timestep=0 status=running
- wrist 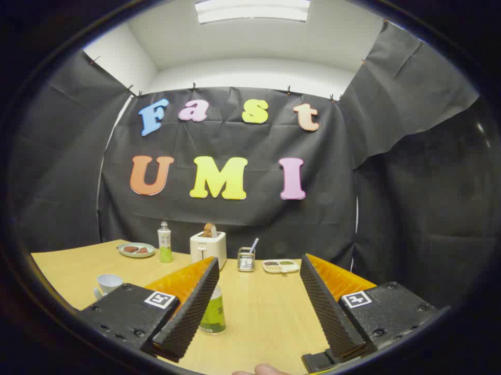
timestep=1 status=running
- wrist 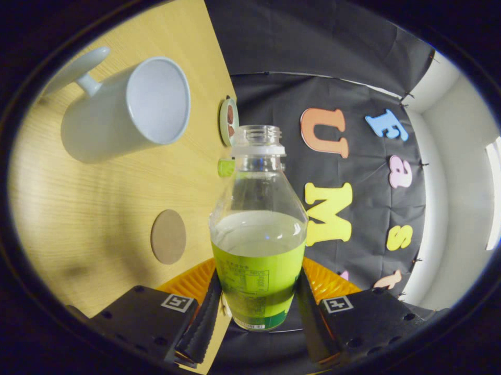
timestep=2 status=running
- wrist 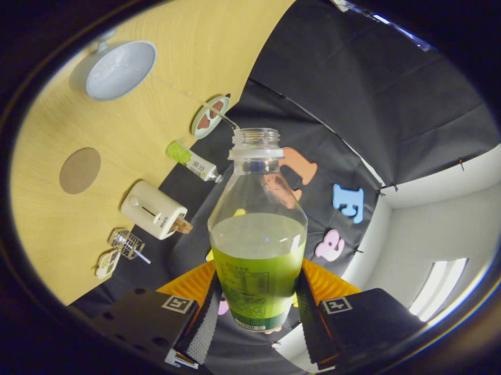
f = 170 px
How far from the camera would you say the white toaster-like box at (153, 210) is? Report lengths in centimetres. About 39.3 cm from the camera.
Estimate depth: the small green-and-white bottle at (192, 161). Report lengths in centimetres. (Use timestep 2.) About 46.5 cm from the camera.
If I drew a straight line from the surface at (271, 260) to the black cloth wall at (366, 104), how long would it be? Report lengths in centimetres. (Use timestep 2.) It's about 100.2 cm.
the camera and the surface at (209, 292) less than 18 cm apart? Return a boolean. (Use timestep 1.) true
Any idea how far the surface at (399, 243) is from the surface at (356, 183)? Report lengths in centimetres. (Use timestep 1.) My estimate is 58.8 cm.
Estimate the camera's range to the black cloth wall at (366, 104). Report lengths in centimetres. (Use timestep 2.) That's 63.4 cm.
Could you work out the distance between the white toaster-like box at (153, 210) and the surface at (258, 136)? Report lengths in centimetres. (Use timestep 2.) Approximately 41.2 cm.
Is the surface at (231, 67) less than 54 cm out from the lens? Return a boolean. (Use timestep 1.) false
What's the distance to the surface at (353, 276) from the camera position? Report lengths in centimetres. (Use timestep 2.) It's about 113.1 cm away.
